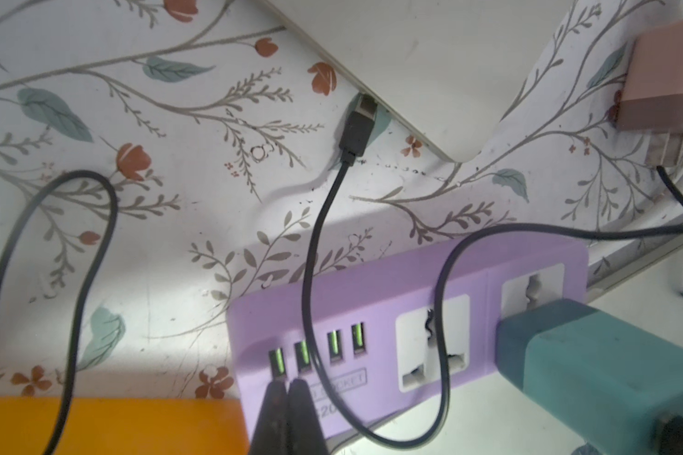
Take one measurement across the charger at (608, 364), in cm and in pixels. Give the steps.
Physical size ≈ 4.5 cm
Edges: (577, 434), (628, 322)
Size in the image = √((628 - 577)² + (434 - 322)²) = 123 px
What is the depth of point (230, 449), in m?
0.12
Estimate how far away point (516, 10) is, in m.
0.12
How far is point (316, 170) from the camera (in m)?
0.12
